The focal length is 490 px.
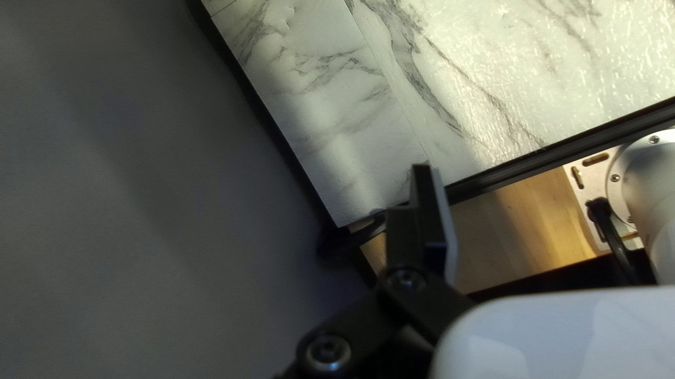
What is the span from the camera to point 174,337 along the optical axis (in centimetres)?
45.4

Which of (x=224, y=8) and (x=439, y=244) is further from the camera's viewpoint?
(x=224, y=8)

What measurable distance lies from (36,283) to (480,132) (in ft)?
1.460

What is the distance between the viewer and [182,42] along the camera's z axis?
0.594 meters

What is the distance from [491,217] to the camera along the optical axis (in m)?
0.616

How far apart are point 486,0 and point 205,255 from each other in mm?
387

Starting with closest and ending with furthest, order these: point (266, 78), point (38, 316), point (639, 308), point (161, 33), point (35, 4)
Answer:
point (639, 308)
point (38, 316)
point (35, 4)
point (161, 33)
point (266, 78)

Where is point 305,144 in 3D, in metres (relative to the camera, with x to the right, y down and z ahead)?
(-0.040, -0.057, 0.644)

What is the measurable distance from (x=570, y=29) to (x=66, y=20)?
48.2cm

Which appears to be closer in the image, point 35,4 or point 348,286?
point 35,4

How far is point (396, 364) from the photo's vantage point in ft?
0.353

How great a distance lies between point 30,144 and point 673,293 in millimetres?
441

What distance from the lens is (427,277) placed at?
10.6cm

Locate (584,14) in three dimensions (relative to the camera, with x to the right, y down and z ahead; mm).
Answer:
(245, -174, 485)

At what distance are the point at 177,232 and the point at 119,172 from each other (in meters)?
0.076

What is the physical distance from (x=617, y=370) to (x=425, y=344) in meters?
0.047

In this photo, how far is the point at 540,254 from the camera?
0.617 meters

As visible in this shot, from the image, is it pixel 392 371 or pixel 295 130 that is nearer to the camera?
pixel 392 371

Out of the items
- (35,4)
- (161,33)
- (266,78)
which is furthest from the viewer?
(266,78)

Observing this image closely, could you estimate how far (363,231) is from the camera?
63.7 centimetres

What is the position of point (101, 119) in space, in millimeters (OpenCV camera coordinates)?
(-212, -63, 467)

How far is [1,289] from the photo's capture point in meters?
0.355

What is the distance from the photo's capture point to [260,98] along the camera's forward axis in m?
0.640
